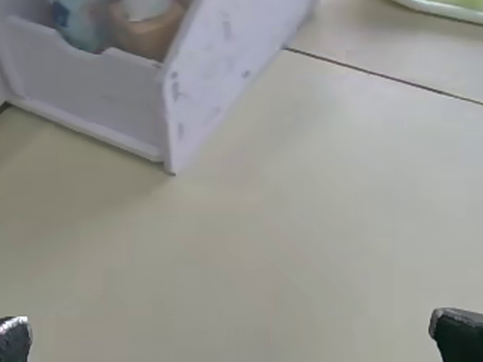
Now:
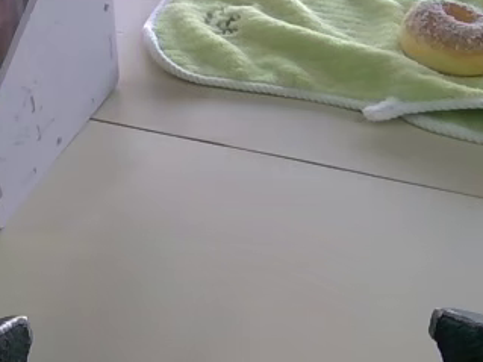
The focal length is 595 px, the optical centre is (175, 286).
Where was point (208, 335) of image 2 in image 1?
[409, 336]
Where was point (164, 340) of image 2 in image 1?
[355, 334]
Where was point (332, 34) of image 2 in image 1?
out of view
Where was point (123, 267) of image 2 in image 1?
[312, 237]
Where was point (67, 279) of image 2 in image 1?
[246, 243]
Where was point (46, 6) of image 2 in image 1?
out of view
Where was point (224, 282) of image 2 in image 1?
[434, 271]
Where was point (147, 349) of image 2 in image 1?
[335, 342]
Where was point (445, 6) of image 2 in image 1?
out of view
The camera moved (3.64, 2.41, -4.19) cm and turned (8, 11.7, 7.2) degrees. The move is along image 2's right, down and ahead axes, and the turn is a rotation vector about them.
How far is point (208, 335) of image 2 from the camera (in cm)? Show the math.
Same point in image 1: (409, 336)
Lens distortion: small
Corrected for the turn = (409, 336) rotated by (-8, -11.7, -7.2) degrees = (290, 394)
Shift in x = 290 - 208 = 82 px
Pixels from centre = 290 - 175 = 115 px
Depth = (focal length × move right - pixels from centre × move ahead) / shift = (595 × 3.64 - 115 × (-4.19)) / 82 = (2165.8 - (-481.85)) / 82 = 2647.65 / 82 = 32.3 cm
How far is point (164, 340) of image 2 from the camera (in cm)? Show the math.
Same point in image 1: (355, 334)
Lens distortion: small
Corrected for the turn = (355, 334) rotated by (-8, -11.7, -7.2) degrees = (240, 400)
Shift in x = 240 - 164 = 76 px
Pixels from centre = 240 - 175 = 65 px
Depth = (focal length × move right - pixels from centre × move ahead) / shift = (595 × 3.64 - 65 × (-4.19)) / 76 = (2165.8 - (-272.35)) / 76 = 2438.15 / 76 = 32.1 cm
